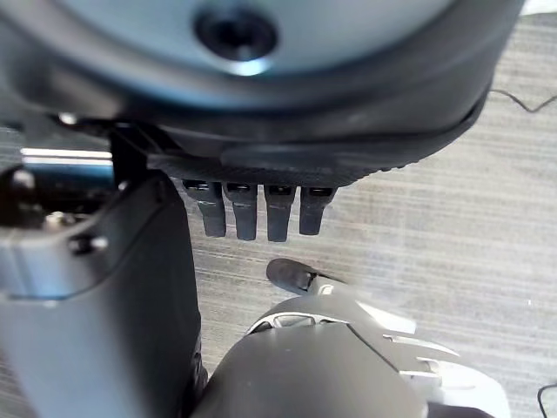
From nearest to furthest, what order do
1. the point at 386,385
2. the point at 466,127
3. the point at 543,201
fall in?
the point at 466,127 < the point at 386,385 < the point at 543,201

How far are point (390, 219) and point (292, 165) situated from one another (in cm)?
58.8

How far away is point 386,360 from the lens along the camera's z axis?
11.3 cm

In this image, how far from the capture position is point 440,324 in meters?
0.568

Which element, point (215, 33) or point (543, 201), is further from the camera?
point (543, 201)

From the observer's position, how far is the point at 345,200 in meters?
0.628

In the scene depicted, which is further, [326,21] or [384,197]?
[384,197]

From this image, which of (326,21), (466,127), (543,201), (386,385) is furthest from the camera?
(543,201)

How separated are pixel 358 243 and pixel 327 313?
0.465 m

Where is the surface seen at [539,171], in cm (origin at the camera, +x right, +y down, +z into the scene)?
(56.7, -10.2, 56.6)

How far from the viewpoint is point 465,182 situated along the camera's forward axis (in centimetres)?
58.8

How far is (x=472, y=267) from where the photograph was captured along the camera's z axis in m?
0.568

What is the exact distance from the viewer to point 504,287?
0.555m

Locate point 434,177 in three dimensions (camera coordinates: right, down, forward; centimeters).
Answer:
(35.7, -9.3, 59.9)

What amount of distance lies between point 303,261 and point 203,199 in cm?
52.8

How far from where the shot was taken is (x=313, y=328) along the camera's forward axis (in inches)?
5.13

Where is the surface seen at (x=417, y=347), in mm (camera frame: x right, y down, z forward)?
(71, 66, 134)

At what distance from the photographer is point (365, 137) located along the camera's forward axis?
6.3cm

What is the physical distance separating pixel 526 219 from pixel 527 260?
0.087 metres

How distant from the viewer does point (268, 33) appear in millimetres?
45

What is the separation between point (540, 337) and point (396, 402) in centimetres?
70.4

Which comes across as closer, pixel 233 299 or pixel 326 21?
pixel 326 21

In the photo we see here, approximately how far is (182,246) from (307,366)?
6.5 centimetres
